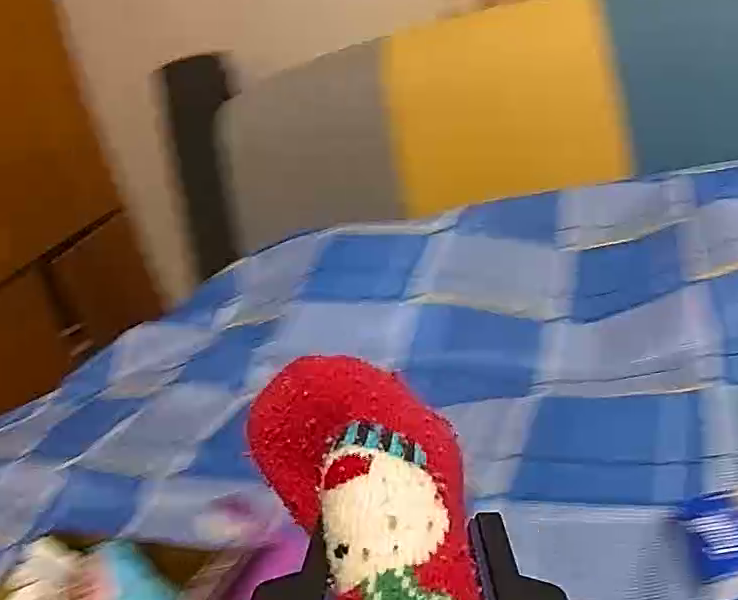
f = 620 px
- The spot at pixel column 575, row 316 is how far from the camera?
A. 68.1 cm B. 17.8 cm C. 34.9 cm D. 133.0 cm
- A
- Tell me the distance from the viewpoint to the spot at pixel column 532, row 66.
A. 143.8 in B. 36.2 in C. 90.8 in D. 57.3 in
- B
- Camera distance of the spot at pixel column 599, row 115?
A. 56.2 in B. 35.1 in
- B
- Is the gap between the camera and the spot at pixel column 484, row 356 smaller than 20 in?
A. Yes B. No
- B
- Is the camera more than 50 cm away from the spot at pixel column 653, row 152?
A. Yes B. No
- A
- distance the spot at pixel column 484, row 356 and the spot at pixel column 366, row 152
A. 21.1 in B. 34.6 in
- A
